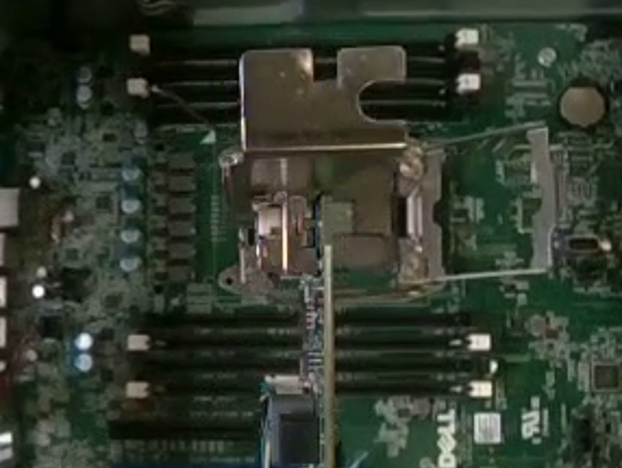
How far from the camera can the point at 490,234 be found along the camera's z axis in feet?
1.315

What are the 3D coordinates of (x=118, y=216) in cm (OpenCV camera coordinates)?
(-8.9, -0.8, 39.2)

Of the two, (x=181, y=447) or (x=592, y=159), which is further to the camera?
(x=592, y=159)

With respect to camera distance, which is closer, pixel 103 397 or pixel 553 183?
pixel 103 397

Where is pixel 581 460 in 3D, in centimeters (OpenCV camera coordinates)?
(11.9, 10.1, 38.6)

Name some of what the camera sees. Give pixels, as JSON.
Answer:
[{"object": "socket bracket", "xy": [327, 149]}, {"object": "gpu", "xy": [322, 408]}]

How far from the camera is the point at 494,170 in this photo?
406 millimetres

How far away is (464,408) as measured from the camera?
38.7 cm

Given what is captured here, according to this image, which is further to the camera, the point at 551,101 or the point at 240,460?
the point at 551,101

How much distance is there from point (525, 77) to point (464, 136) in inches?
1.59

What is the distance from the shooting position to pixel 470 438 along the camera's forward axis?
38.5cm

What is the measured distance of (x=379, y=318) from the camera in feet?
1.280

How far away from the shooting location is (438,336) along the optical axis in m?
0.390

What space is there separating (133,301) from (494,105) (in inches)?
7.44

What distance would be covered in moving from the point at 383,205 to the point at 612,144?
10.8 centimetres

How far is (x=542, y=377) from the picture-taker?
0.391 metres

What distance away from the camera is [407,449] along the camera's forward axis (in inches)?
15.08

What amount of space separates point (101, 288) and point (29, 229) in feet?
0.139
